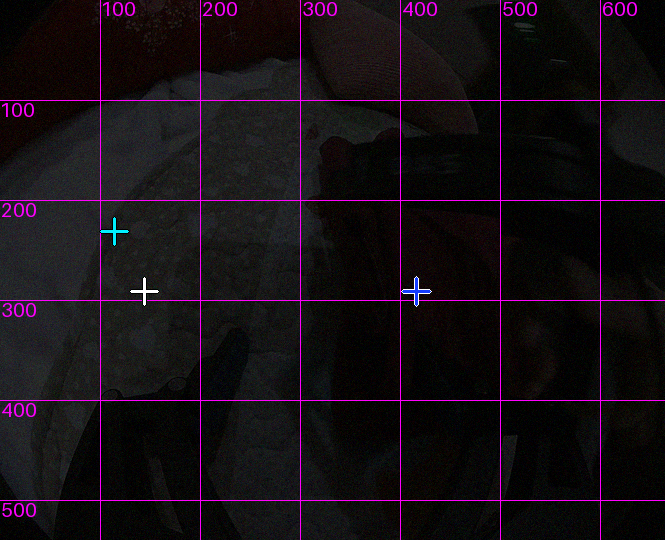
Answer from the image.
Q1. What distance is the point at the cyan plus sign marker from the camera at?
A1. 9.4 centimetres

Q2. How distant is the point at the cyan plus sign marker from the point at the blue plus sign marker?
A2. 15.6 centimetres

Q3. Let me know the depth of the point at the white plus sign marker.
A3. 9.5 centimetres

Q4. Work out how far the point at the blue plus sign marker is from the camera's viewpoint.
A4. 11.7 centimetres

